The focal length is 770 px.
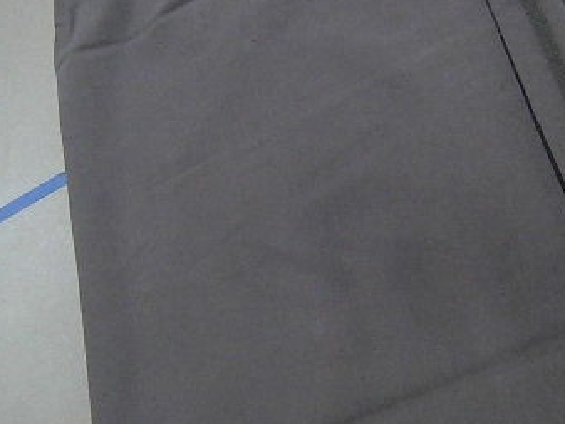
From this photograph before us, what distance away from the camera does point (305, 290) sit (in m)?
0.390

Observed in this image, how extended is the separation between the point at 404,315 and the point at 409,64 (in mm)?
128

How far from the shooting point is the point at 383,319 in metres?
0.362

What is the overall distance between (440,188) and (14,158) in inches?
12.32

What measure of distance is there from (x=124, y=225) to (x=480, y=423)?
0.800 feet

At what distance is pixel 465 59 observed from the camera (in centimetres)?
37.9

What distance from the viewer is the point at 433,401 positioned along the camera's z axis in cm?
33.8

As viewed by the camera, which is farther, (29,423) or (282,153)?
(29,423)

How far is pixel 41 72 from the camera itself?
21.79 inches

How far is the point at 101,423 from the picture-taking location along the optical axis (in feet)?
1.430

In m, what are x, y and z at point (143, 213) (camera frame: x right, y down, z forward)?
(-0.082, 0.001, 0.464)

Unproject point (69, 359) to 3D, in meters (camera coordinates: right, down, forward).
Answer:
(-0.127, 0.088, 0.466)

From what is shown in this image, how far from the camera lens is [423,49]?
0.393 metres

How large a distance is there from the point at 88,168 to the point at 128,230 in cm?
6.0

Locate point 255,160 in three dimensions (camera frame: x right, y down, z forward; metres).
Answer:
(-0.014, -0.028, 0.430)

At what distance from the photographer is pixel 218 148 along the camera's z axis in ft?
1.466

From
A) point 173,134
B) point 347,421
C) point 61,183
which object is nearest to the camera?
point 347,421

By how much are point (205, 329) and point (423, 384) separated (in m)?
0.129

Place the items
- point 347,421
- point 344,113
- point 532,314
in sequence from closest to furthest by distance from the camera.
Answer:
point 532,314, point 347,421, point 344,113

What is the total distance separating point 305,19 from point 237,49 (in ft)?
0.153

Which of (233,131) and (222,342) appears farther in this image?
(233,131)

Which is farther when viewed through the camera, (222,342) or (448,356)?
(222,342)

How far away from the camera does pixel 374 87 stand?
15.83 inches
